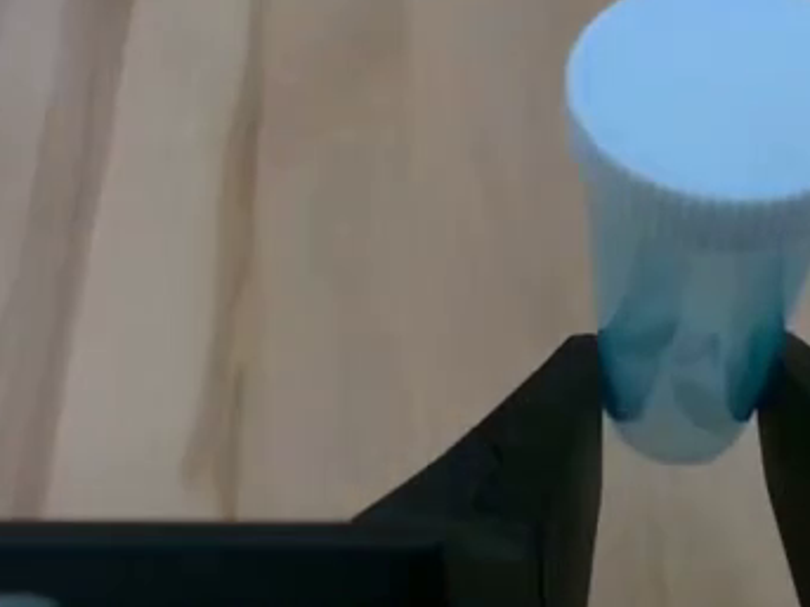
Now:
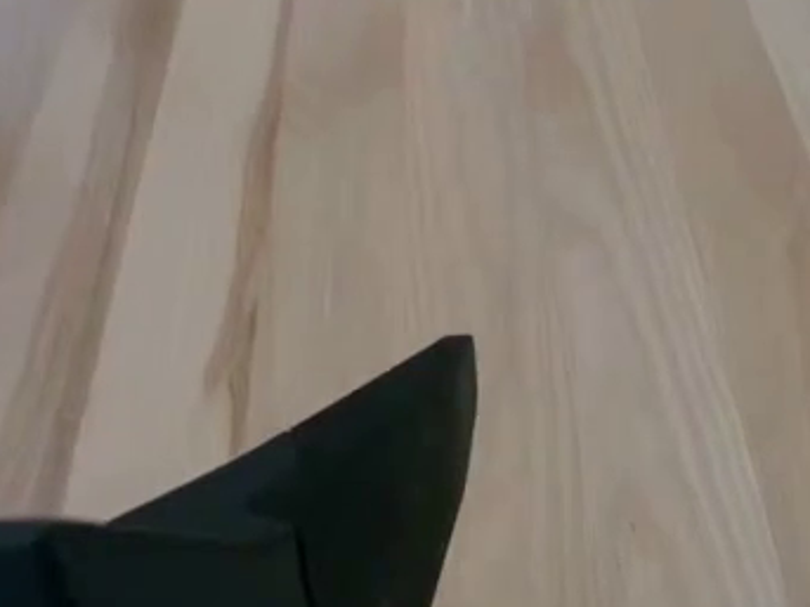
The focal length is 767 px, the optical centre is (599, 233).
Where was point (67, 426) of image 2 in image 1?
hidden
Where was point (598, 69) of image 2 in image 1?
hidden
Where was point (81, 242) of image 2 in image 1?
[33, 283]
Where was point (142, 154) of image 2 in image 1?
[101, 168]
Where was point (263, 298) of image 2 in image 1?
[250, 348]
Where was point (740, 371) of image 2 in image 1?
out of view
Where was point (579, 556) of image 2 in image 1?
out of view
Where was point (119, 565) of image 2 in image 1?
on the gripper
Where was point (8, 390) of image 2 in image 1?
out of view
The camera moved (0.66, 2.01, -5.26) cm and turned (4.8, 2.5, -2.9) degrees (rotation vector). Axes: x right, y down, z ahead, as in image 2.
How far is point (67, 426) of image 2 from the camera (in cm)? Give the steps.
In image 1: hidden, so can't triangulate
Estimated depth ≈ 21.7 cm
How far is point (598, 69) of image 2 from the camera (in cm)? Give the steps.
In image 1: hidden, so can't triangulate
Estimated depth ≈ 29.3 cm
